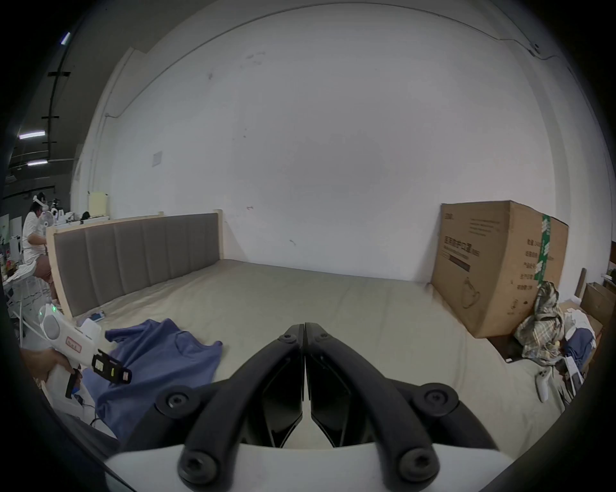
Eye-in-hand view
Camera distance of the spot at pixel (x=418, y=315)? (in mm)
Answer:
About 623 millimeters.
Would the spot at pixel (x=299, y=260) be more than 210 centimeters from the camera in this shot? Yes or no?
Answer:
No.
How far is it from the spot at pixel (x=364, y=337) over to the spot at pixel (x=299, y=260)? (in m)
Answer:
About 0.754 meters.
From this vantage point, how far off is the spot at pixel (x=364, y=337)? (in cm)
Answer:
About 51.9 centimeters.
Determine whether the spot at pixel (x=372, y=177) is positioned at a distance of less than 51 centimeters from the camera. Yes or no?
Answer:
No.
